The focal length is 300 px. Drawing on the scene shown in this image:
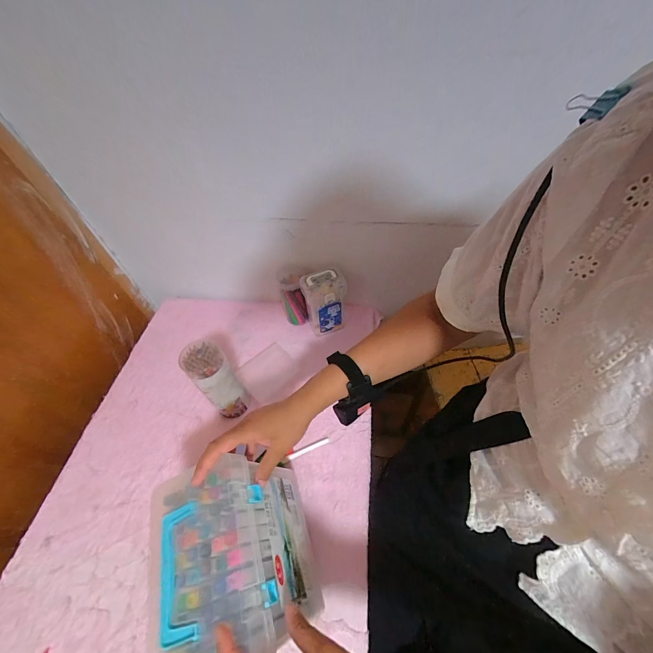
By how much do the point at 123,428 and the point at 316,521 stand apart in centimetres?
43.9

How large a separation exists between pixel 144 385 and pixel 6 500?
0.30 m

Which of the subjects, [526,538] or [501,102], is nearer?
[526,538]

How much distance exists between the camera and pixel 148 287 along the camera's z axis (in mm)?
885

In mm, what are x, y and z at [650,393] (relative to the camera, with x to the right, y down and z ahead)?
(198, 41, 183)

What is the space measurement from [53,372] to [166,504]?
0.50m

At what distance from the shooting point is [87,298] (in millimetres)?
716

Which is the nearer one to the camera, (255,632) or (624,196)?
(624,196)

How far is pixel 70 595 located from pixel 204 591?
32.4cm

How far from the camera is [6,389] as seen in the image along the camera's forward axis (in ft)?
1.89

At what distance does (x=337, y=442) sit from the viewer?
1.857 feet

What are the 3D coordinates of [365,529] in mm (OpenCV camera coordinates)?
(62, 325, 480)

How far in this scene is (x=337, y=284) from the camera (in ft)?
2.07

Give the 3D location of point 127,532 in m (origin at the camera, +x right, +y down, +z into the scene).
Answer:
(-0.326, 0.339, 0.492)

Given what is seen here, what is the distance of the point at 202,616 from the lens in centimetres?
29.9

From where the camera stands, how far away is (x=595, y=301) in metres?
0.20

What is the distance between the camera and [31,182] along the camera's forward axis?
1.927 feet

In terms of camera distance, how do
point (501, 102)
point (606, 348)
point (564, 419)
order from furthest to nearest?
1. point (501, 102)
2. point (564, 419)
3. point (606, 348)

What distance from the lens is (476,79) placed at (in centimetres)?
35.9

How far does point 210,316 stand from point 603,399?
767mm

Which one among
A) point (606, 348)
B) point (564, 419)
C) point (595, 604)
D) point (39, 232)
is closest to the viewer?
point (606, 348)

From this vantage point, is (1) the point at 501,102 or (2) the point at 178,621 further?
(1) the point at 501,102

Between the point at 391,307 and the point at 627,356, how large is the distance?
61.9 centimetres
